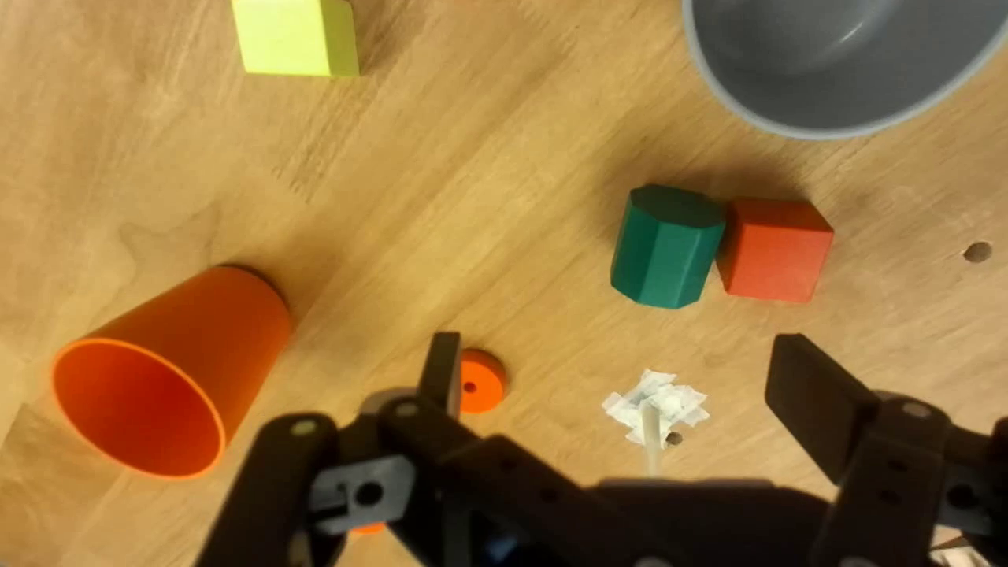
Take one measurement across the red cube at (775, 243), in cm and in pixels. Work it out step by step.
Actual size ≈ 4.1 cm
Endpoints: (767, 300), (782, 200)
Apparent size = √((782 - 767)² + (300 - 200)²) = 101 px
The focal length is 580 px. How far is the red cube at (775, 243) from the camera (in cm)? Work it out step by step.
Depth = focal length · actual size / apparent size = 580 · 4.1 / 101 = 23.5 cm
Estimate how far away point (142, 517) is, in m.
0.43
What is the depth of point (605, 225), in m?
0.26
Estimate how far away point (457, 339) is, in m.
0.15
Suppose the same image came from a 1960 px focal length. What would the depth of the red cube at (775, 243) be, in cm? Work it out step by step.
Depth = focal length · actual size / apparent size = 1960 · 4.1 / 101 = 79.6 cm
